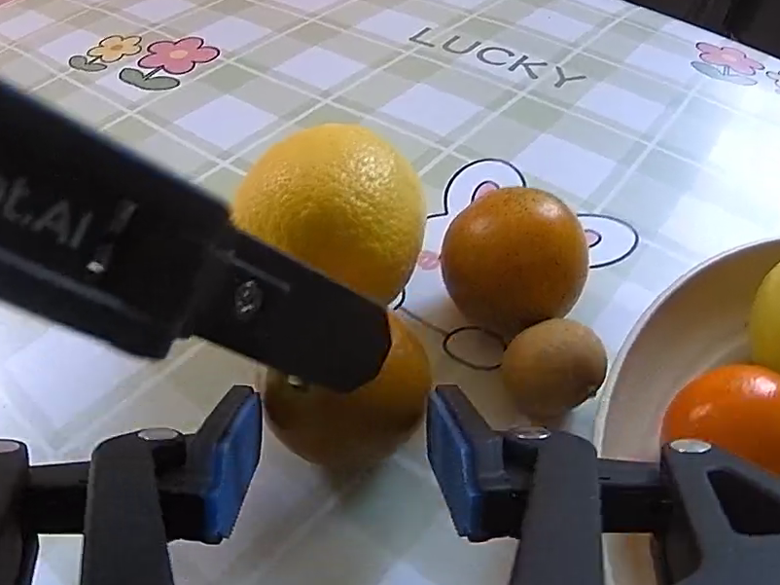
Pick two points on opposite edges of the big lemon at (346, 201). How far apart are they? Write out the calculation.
True size ≈ 5.2 cm
Endpoints: (262, 156), (421, 242)
Size in pixels = √((421 - 262)² + (242 - 156)²) = 181 px
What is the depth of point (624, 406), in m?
0.16
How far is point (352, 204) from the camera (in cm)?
18.8
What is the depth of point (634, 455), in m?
0.16
